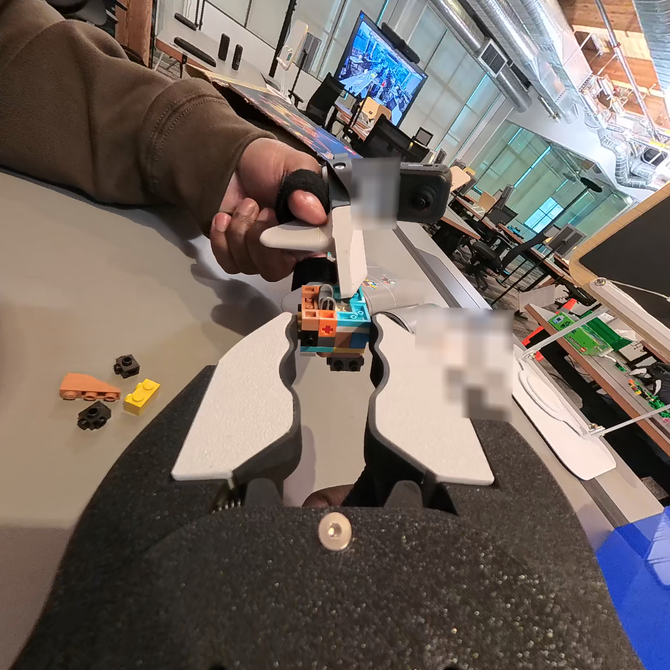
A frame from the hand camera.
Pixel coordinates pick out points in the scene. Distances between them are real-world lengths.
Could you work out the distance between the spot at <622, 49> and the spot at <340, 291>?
249.2 inches.
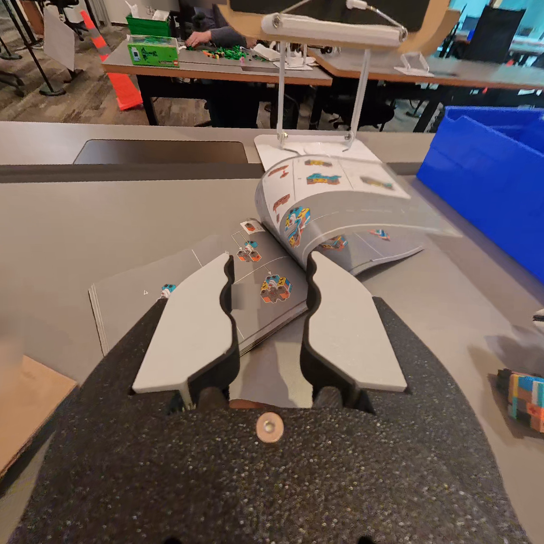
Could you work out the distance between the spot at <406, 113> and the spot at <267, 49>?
98.7 inches.
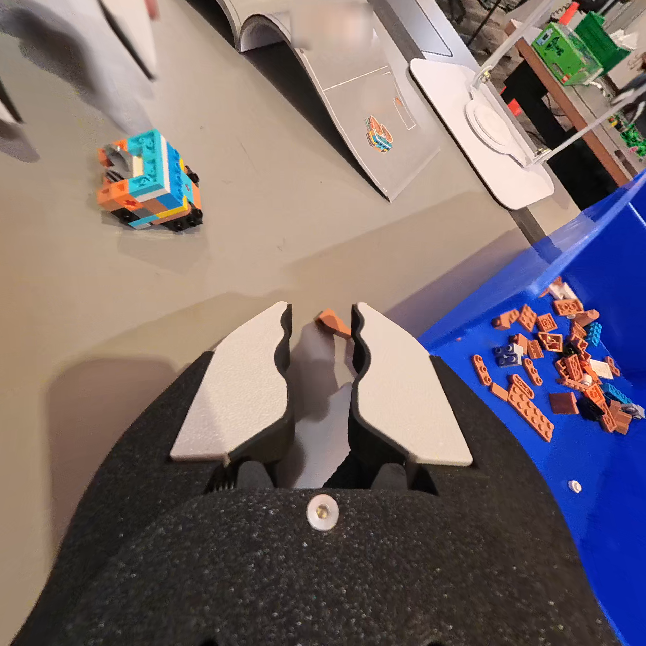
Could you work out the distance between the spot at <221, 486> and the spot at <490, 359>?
8.8 inches.
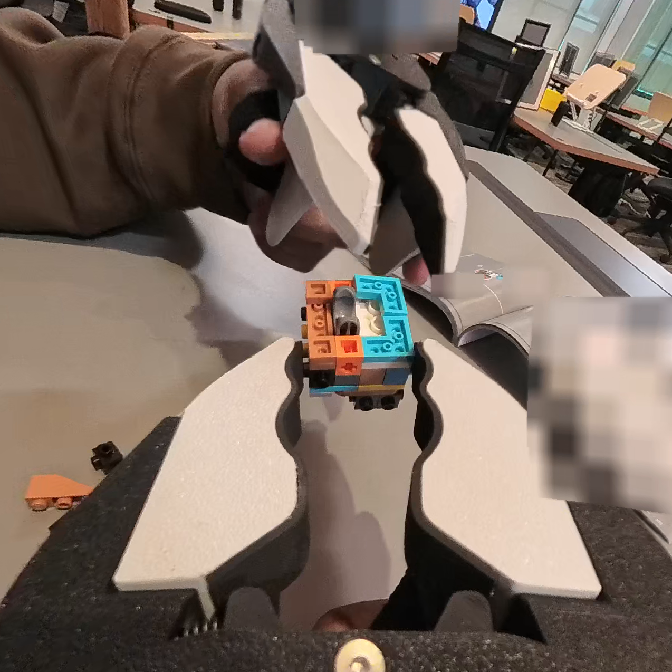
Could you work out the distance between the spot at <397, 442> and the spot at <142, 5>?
76.1 inches.
